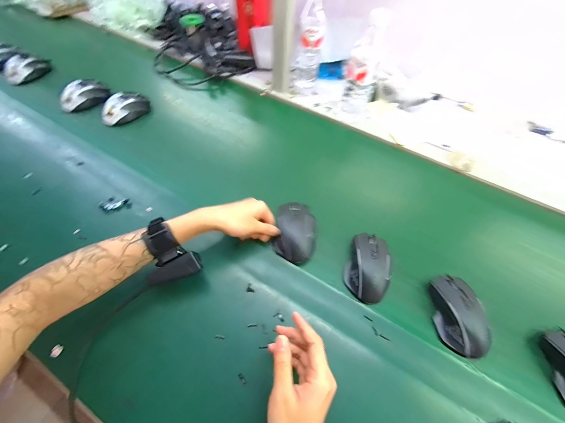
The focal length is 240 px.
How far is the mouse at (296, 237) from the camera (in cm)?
43.6
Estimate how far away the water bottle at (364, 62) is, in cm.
55.7
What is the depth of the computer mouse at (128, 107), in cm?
60.6
